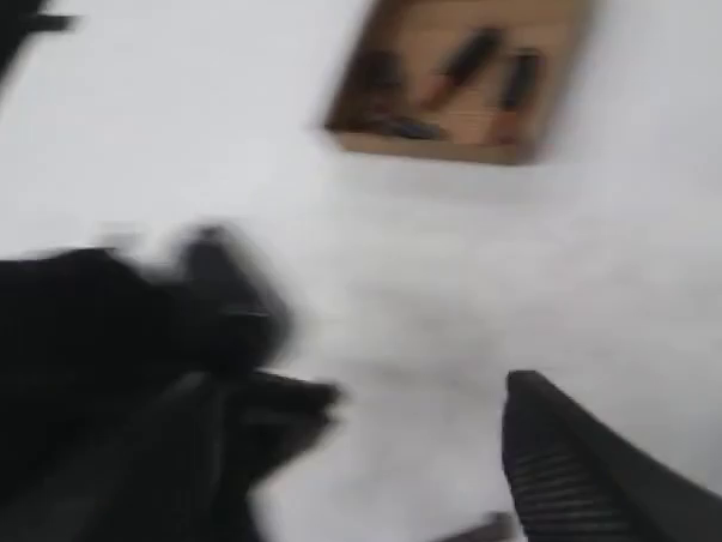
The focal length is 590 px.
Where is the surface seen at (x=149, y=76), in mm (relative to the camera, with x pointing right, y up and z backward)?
(-210, 193, -580)

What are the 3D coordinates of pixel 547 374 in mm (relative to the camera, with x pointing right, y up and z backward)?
(113, -63, -359)

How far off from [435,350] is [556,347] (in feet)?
0.248

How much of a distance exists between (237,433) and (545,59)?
0.333 meters

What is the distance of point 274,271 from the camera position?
0.451 m

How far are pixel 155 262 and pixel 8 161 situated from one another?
25.0cm

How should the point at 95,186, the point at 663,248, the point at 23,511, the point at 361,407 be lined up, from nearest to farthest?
the point at 23,511
the point at 663,248
the point at 361,407
the point at 95,186

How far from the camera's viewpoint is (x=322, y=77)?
1.625 feet

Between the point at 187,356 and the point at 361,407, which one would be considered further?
the point at 361,407

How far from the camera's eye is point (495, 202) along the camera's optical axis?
15.88 inches

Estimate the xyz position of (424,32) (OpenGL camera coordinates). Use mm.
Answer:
(51, 190, -465)

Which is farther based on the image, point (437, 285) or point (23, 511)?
point (437, 285)

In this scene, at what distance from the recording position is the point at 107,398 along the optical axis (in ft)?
0.660

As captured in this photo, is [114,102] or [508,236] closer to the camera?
[508,236]

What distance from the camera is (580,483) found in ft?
0.283

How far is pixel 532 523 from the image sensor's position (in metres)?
0.105

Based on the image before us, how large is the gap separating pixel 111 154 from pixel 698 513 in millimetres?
581

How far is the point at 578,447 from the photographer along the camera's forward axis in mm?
88

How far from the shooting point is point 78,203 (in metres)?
0.555

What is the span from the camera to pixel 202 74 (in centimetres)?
55.2

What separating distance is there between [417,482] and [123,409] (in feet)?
0.697

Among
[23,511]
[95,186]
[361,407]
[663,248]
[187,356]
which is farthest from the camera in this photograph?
[95,186]

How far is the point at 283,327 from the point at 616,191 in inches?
10.24
